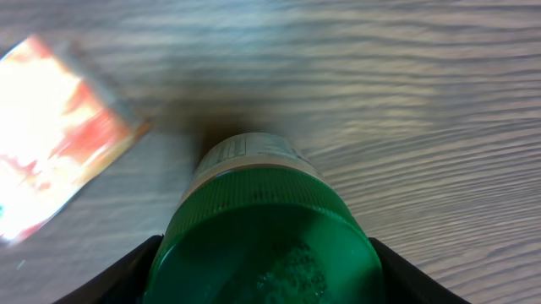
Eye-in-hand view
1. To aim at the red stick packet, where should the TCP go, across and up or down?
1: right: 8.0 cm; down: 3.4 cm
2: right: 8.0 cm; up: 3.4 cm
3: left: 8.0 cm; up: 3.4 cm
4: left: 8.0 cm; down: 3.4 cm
3: left: 8.0 cm; up: 3.4 cm
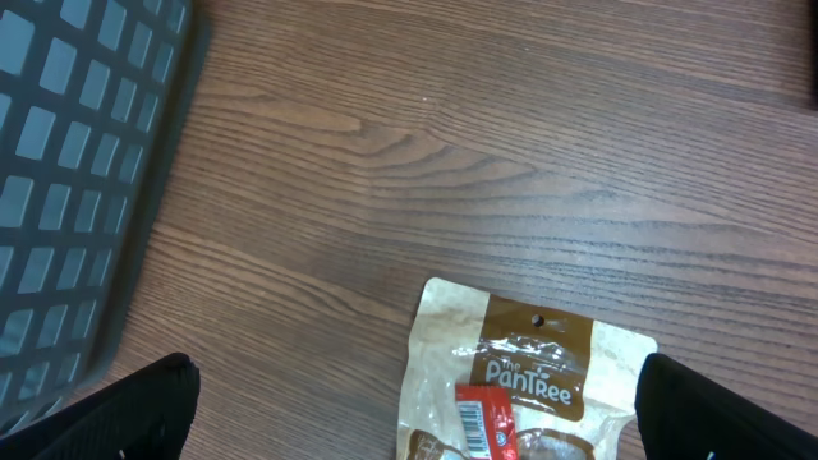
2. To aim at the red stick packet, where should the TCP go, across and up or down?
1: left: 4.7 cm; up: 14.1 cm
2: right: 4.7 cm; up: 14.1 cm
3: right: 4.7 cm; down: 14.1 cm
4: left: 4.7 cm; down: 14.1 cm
3: right: 4.7 cm; down: 14.1 cm
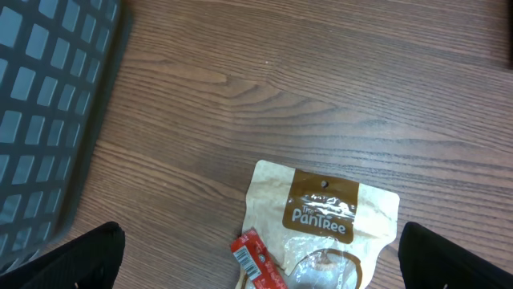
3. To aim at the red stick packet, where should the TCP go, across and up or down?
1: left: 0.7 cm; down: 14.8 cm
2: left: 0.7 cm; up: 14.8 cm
1: left: 0.7 cm; down: 14.8 cm
